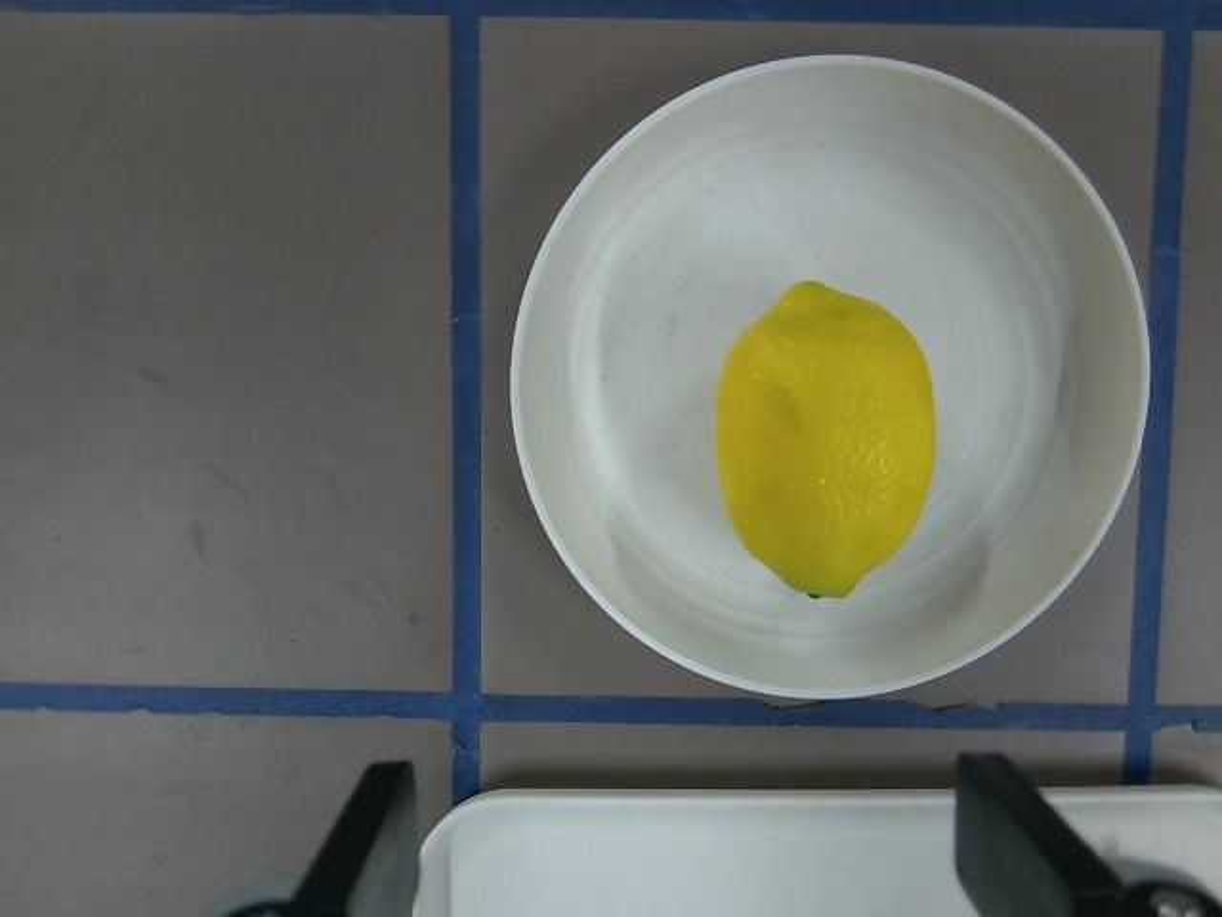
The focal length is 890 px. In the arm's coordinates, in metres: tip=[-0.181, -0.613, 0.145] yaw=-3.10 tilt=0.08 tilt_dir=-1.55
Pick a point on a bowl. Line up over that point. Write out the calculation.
Bowl: pixel (881, 180)
Going straight down, the gripper lands at: (653, 629)
Error right in the picture: about 0.077 m
Error up in the picture: about 0.144 m
Picture right, in the arm's axes = (cos(yaw), sin(yaw)) = (cos(-3.10), sin(-3.10)) = (-0.999, -0.042)
Picture up, in the arm's axes = (-sin(yaw), cos(yaw)) = (0.042, -0.999)
Move = error right * picture right + error up * picture up = 0.077 * (-0.999, -0.042) + 0.144 * (0.042, -0.999) = (-0.071, -0.147) m
New position = tip + move = (-0.181, -0.613) + (-0.071, -0.147) = (-0.252, -0.760) m
Distance to move = sqrt((-0.071)^2 + (-0.147)^2) = 0.163 m
Lined up already (within 0.02 m)? 0.163 >= 0.02, so no
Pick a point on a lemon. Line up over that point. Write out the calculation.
Lemon: pixel (825, 396)
Going straight down, the gripper lands at: (653, 629)
Error right in the picture: about 0.045 m
Error up in the picture: about 0.071 m
Picture right, in the arm's axes = (cos(yaw), sin(yaw)) = (cos(-3.10), sin(-3.10)) = (-0.999, -0.042)
Picture up, in the arm's axes = (-sin(yaw), cos(yaw)) = (0.042, -0.999)
Move = error right * picture right + error up * picture up = 0.045 * (-0.999, -0.042) + 0.071 * (0.042, -0.999) = (-0.042, -0.073) m
New position = tip + move = (-0.181, -0.613) + (-0.042, -0.073) = (-0.223, -0.686) m
Distance to move = sqrt((-0.042)^2 + (-0.073)^2) = 0.084 m
Lined up already (within 0.02 m)? 0.084 >= 0.02, so no
